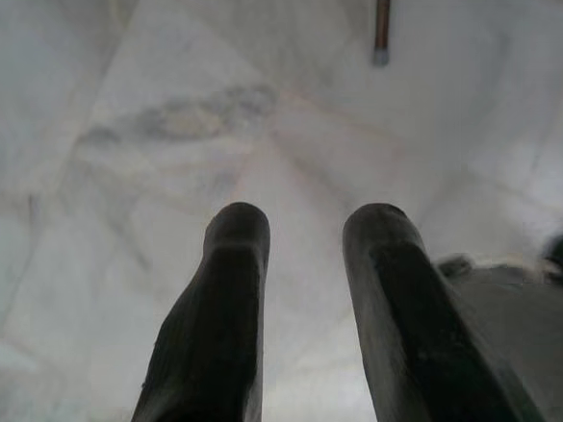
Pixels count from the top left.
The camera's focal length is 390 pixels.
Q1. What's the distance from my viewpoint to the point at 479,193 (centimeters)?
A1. ~58.7 cm.

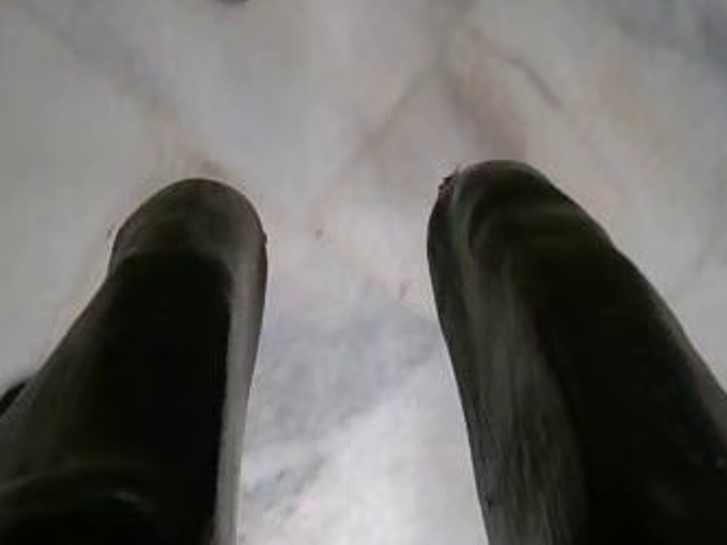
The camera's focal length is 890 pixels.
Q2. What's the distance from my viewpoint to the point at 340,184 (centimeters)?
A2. ~66.0 cm.

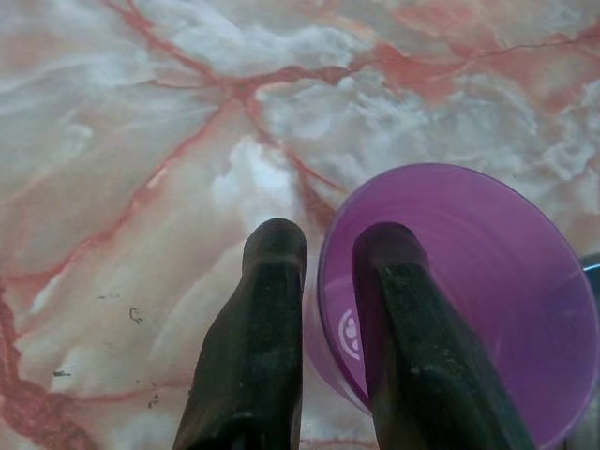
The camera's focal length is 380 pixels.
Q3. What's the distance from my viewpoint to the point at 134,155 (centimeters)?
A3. ~18.5 cm.

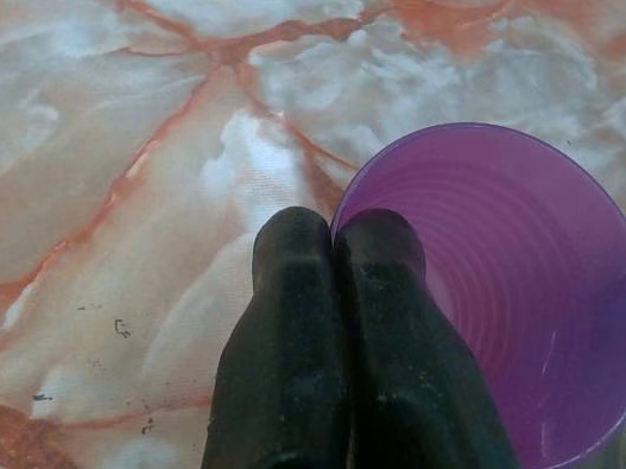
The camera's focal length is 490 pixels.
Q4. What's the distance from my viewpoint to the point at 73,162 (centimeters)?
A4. ~18.8 cm.

